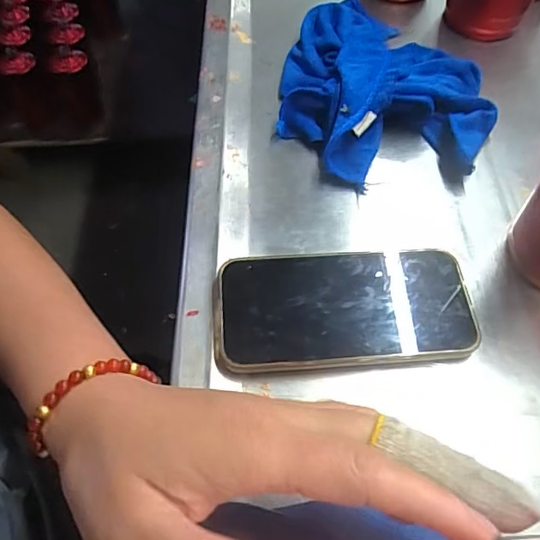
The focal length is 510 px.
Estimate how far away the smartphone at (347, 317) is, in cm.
32.1
